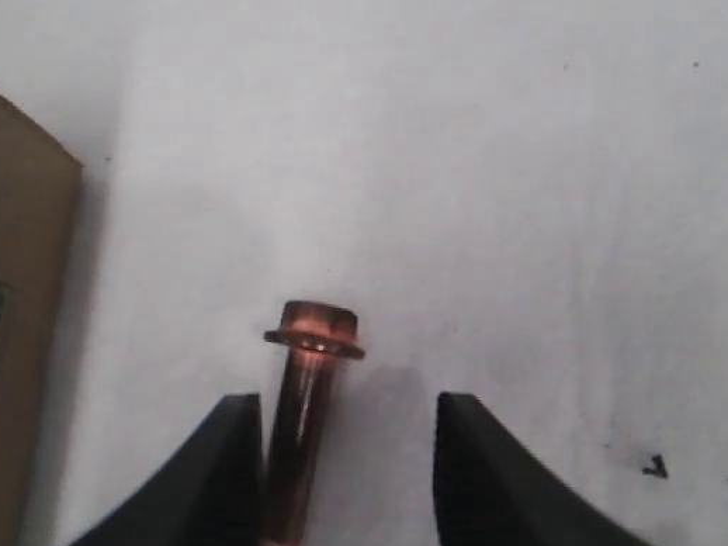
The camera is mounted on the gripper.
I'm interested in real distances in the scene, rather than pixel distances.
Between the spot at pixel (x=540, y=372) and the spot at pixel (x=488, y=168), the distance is 5 cm.
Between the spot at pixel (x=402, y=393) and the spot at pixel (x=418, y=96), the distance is 7 cm.
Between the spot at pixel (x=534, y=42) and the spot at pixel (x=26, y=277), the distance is 13 cm.
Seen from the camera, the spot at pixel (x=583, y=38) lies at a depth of 17 cm.
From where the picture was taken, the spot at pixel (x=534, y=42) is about 17 cm away.
